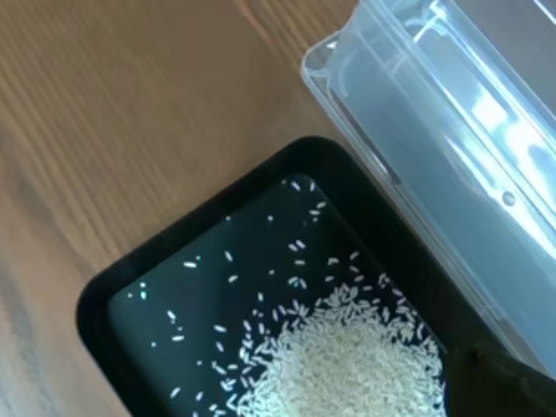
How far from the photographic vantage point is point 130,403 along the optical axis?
324 mm

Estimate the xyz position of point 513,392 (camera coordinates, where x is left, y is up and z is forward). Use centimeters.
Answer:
(-3.0, -2.4, 8.2)

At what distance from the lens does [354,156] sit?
15.99 inches

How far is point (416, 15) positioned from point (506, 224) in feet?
0.60

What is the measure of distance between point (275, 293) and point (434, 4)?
9.70 inches

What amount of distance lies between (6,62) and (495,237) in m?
0.32

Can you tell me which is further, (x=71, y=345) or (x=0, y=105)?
(x=0, y=105)

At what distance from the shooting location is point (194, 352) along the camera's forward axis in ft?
1.12

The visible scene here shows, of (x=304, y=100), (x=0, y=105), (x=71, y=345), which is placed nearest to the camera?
(x=71, y=345)

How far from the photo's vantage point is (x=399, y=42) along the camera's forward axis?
323mm

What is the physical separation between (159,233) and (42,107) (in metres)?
0.11

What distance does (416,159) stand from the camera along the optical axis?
1.250ft

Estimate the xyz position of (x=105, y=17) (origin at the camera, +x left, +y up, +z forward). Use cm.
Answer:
(11.9, 13.2, 38.5)

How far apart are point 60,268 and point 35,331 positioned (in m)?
0.04

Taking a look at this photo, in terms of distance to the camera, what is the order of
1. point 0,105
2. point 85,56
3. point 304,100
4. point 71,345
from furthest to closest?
point 304,100 > point 85,56 > point 0,105 > point 71,345

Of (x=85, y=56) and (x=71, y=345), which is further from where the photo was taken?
(x=85, y=56)

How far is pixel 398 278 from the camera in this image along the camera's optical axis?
1.269 feet

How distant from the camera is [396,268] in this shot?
388 millimetres

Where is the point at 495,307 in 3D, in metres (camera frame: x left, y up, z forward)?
(-0.134, -0.061, 0.396)

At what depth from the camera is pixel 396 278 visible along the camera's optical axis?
0.39 metres

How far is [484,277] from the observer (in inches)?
15.42

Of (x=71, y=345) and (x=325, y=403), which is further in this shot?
(x=325, y=403)

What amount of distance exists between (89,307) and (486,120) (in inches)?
12.03
